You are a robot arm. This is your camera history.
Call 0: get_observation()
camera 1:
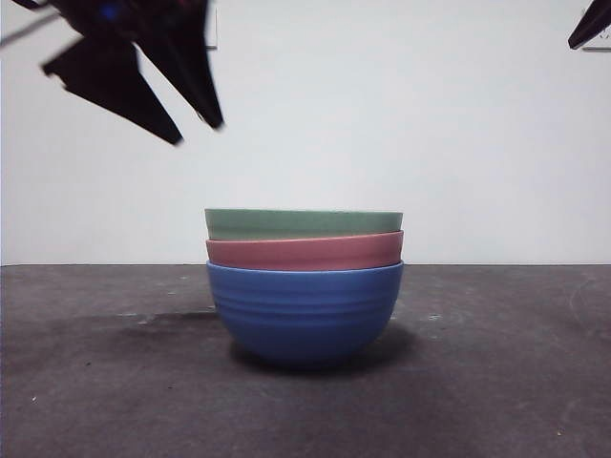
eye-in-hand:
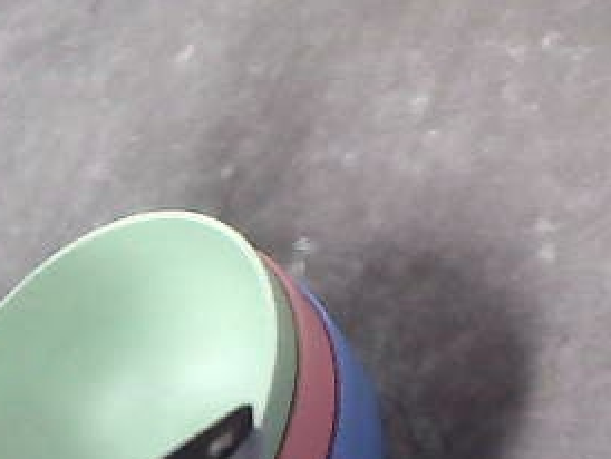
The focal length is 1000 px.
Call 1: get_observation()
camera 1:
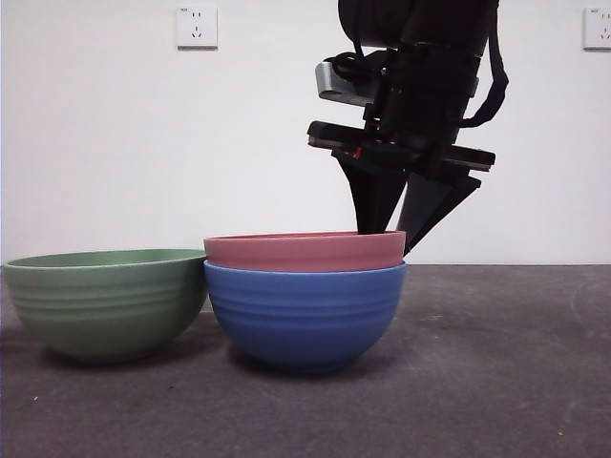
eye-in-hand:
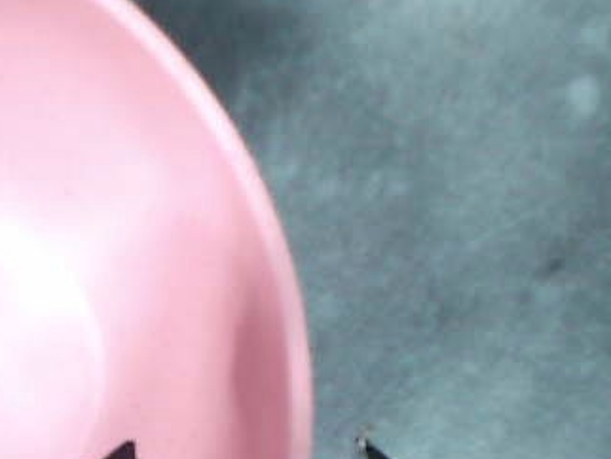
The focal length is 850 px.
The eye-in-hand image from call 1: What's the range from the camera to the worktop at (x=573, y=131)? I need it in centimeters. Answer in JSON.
{"answer_cm": 21.0}
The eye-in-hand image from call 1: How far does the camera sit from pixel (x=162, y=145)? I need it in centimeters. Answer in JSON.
{"answer_cm": 14.1}
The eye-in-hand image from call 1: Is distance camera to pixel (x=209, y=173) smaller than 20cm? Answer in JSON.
{"answer": true}
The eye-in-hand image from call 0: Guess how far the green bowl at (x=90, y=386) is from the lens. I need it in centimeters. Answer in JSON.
{"answer_cm": 39.5}
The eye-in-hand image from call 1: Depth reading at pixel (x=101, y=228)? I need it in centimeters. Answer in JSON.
{"answer_cm": 17.7}
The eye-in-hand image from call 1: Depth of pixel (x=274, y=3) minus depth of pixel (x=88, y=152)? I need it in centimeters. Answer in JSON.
{"answer_cm": 4.5}
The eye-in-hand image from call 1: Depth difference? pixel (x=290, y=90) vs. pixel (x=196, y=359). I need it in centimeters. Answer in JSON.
{"answer_cm": 4.7}
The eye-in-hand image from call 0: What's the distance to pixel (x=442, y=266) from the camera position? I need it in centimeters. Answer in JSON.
{"answer_cm": 41.7}
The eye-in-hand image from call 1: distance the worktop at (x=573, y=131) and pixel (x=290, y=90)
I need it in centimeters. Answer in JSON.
{"answer_cm": 6.8}
